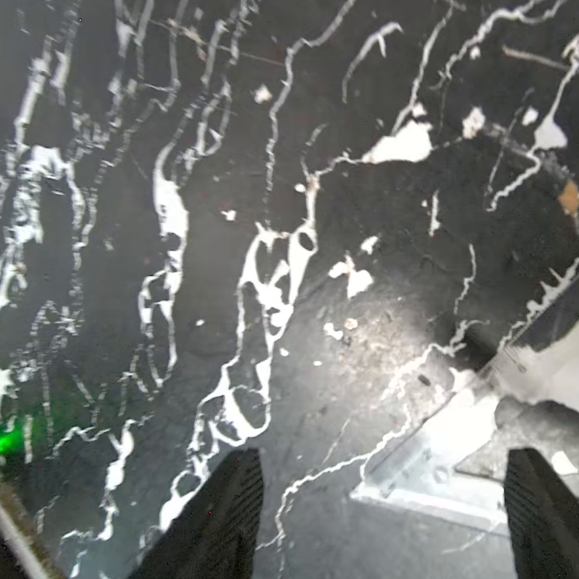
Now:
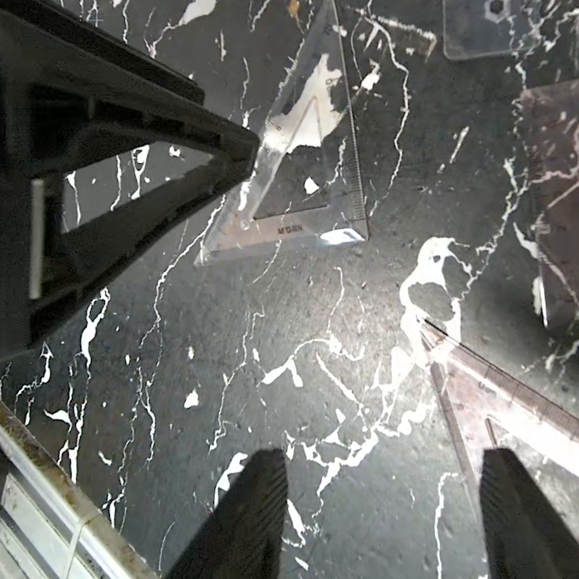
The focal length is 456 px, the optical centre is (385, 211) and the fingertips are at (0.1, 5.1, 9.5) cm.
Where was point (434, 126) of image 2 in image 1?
out of view
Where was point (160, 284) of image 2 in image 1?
[289, 493]
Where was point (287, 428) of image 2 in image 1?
out of view
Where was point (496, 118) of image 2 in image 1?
out of view
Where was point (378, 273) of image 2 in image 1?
out of view
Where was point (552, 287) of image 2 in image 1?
out of view
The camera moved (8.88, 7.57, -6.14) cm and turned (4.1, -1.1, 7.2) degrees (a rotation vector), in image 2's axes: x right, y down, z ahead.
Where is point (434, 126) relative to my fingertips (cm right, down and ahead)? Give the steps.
Match in image 1: out of view, so can't triangulate
Depth ≈ 15.9 cm
Right of the camera ≈ 1.7 cm
Down from the camera ≈ -2.8 cm
Offset = (right, down, depth) − fingertips = (1.7, -2.8, 15.9) − (0.1, 5.1, 9.5) = (1.6, -7.9, 6.4) cm
Would the fingertips close on that exact spot? no
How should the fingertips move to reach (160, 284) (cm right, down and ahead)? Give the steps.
Match in image 1: (289, 493)
Lens distortion: small
With the camera's turn undone = (289, 493) rotated by (-4.1, 1.1, -7.2) degrees = (333, 549)
Shift in y = 549 − 284 = 265 px
Pixels from centre = 549 − 211 = 338 px
Depth = (focal length × move down − pixels from centre × move ahead) ÷ shift = (456 × 7.57 − 338 × (-6.14)) ÷ 265 = (3451.92 − (-2075.32)) ÷ 265 = 5527.24 ÷ 265 = 20.9 cm
Right of the camera ≈ -10.3 cm
Down from the camera ≈ 3.1 cm
Offset = (right, down, depth) − fingertips = (-10.3, 3.1, 20.9) − (0.1, 5.1, 9.5) = (-10.4, -2.0, 11.4) cm
Would the fingertips close on that exact spot? no
